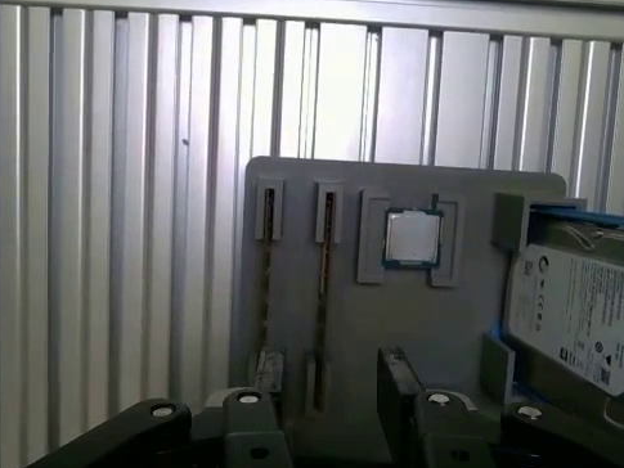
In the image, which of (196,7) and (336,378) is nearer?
(196,7)

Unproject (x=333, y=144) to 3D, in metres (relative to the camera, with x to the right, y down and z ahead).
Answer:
(0.014, -0.057, 0.324)

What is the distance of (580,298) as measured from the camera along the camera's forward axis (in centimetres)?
25.6

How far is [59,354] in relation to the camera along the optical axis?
1.077ft

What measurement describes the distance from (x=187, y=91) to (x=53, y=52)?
0.087m

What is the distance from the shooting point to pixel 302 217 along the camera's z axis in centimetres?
32.0

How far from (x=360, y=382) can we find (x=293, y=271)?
0.086 m

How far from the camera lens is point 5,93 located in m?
0.308

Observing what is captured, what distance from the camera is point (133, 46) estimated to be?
310 millimetres

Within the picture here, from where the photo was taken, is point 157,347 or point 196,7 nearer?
point 196,7

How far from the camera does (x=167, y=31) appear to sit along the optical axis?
0.311 m

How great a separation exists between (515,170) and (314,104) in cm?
13.7

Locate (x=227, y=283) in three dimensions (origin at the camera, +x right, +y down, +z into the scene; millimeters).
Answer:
(-55, 32, 330)

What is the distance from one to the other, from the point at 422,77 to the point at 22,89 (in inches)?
9.93

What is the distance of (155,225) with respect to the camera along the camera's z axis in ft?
1.060

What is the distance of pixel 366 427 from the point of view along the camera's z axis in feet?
1.119

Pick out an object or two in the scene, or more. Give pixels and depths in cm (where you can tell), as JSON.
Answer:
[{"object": "grey holder", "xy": [398, 340]}, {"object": "hard drive", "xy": [589, 320], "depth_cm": 24.9}, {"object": "ram", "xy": [323, 287], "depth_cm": 32.1}, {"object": "processor chip", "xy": [409, 238], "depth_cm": 31.6}]

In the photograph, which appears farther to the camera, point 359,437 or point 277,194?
point 359,437
